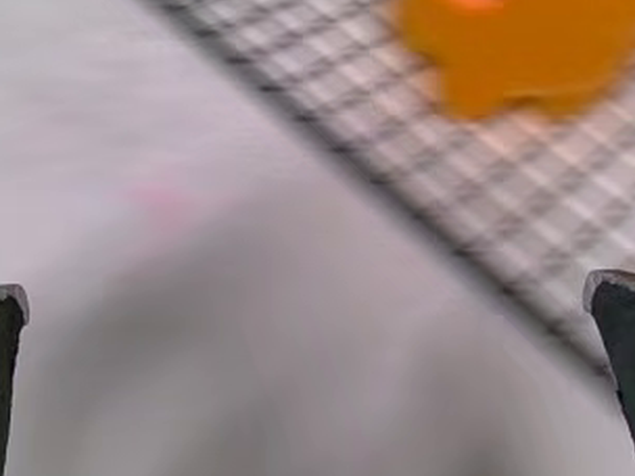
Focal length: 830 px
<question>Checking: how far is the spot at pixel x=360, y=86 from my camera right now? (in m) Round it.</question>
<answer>Roughly 0.22 m from the viewpoint.</answer>
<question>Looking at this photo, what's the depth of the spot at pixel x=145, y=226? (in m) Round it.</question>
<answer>Looks like 0.18 m.</answer>
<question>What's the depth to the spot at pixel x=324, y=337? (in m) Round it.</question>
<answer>Roughly 0.17 m from the viewpoint.</answer>
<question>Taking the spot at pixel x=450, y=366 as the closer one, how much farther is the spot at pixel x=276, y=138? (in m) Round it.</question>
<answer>Roughly 0.03 m farther from the camera.</answer>
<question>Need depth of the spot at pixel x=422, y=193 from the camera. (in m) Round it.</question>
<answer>The spot at pixel x=422, y=193 sits about 0.20 m away.</answer>
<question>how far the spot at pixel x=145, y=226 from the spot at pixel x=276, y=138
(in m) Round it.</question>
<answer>roughly 0.04 m</answer>
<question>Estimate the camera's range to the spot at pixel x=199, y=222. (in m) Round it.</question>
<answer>Close to 0.18 m.</answer>
